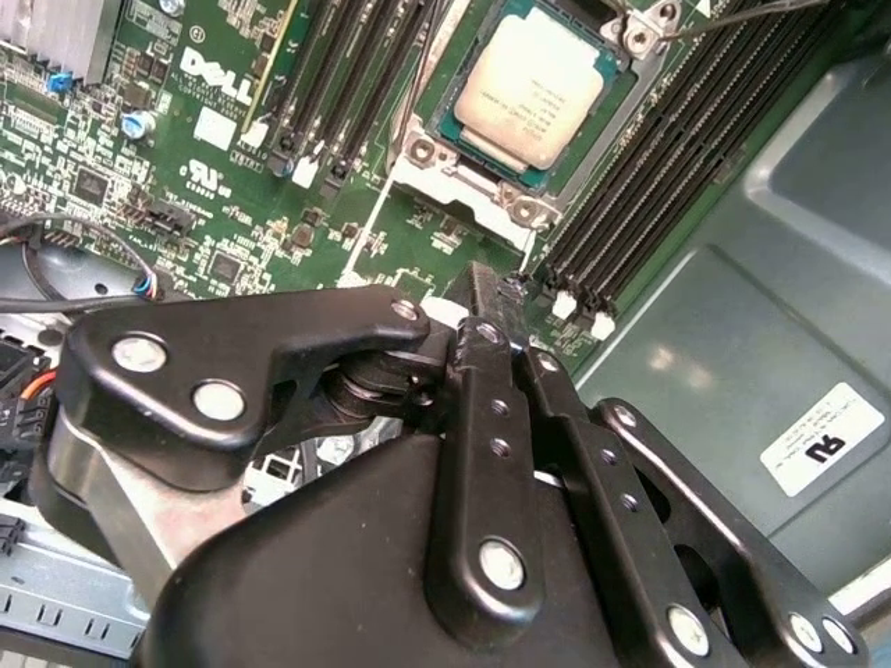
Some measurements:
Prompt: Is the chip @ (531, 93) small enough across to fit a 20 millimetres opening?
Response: no

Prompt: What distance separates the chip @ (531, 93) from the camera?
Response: 19.4 centimetres

